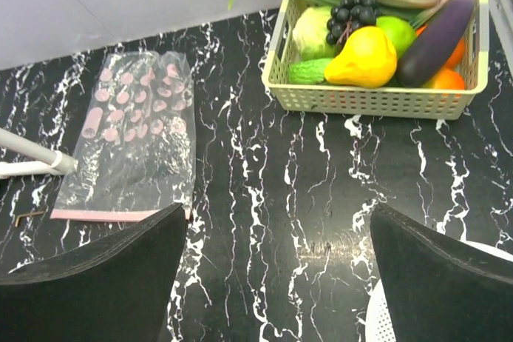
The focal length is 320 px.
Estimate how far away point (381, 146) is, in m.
0.478
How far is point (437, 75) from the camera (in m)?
0.425
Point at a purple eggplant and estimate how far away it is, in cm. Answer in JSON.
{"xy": [423, 60], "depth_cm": 39.3}
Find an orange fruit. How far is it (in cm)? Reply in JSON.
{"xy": [447, 81], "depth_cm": 42.3}
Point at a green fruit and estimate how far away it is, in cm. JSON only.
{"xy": [399, 31], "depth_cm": 42.6}
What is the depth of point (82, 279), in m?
0.071
